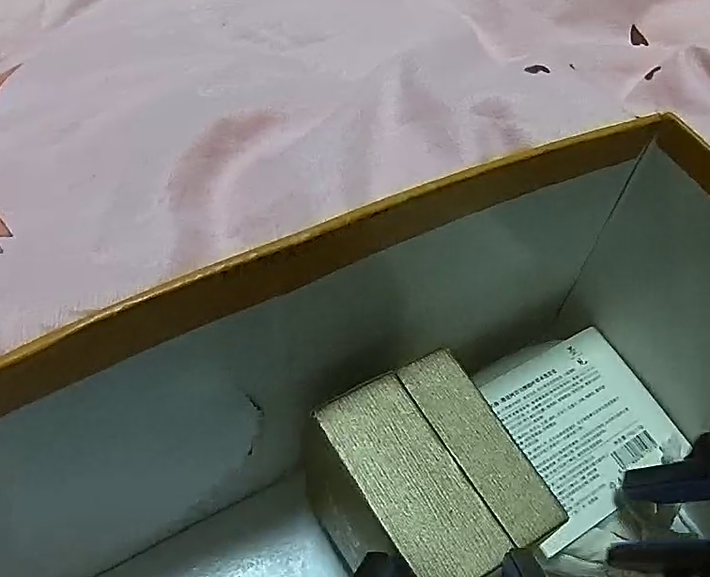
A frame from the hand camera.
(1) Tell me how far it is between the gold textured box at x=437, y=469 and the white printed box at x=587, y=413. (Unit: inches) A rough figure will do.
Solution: That's roughly 3 in.
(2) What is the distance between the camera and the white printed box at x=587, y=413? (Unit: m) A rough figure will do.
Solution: Roughly 0.22 m from the viewpoint.
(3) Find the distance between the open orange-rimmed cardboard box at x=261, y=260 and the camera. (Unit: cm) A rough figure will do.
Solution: That's 14 cm.
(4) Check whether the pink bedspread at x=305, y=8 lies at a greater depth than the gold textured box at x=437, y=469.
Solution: Yes
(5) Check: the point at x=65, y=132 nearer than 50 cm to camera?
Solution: Yes
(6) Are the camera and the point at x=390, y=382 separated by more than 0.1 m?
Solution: Yes
